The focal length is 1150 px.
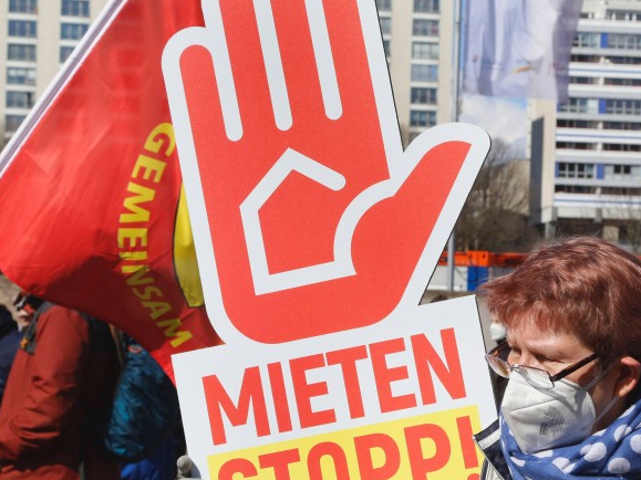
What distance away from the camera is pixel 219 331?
276 centimetres

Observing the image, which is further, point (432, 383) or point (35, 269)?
point (35, 269)

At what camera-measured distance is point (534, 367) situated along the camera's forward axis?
81.2 inches

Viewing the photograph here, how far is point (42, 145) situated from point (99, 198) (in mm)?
245

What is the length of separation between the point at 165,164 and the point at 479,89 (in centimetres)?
762

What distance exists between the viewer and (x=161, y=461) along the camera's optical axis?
5.76m

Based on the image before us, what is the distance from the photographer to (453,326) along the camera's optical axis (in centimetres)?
262

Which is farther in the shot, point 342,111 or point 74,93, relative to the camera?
point 74,93

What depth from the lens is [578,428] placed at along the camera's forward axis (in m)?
2.02

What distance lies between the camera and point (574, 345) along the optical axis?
6.70ft

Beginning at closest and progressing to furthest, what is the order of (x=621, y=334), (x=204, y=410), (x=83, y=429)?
1. (x=621, y=334)
2. (x=204, y=410)
3. (x=83, y=429)

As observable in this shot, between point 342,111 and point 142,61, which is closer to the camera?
point 342,111

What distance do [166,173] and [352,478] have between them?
1.51 metres

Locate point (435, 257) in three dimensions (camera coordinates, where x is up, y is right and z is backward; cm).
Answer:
(-4, 27, -272)

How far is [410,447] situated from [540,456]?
0.62 meters

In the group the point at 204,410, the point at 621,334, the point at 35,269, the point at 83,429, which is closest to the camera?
the point at 621,334

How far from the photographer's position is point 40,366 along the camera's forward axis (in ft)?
14.8

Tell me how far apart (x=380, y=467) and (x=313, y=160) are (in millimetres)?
762

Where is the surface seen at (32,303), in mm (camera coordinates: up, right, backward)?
(-291, -1313, -5339)

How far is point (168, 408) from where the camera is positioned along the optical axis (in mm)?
4968

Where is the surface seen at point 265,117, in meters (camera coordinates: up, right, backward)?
(0.30, -0.14, -2.88)

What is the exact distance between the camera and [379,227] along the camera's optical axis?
2.77m

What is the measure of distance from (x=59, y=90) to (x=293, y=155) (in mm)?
1148
